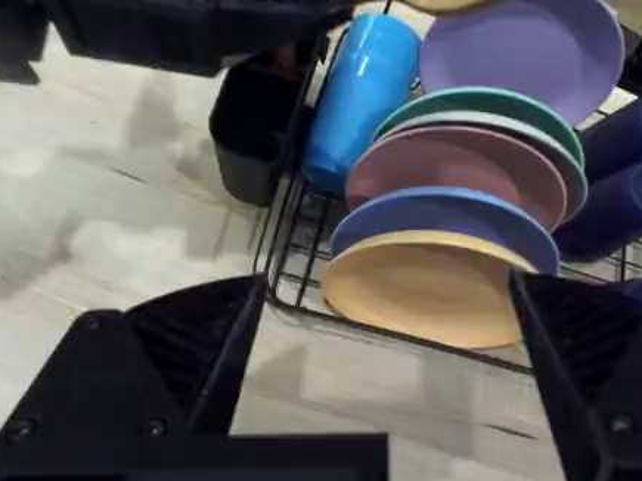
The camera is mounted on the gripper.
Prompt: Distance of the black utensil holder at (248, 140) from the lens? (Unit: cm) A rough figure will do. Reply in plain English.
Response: 49 centimetres.

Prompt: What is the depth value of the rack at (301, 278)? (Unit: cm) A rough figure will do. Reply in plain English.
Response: It's 48 centimetres away.

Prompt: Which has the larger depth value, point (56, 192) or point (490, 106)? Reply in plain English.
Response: That's point (56, 192).

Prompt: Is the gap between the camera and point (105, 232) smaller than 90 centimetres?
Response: yep

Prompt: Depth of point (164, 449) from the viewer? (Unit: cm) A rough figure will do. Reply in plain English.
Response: It's about 10 centimetres away.

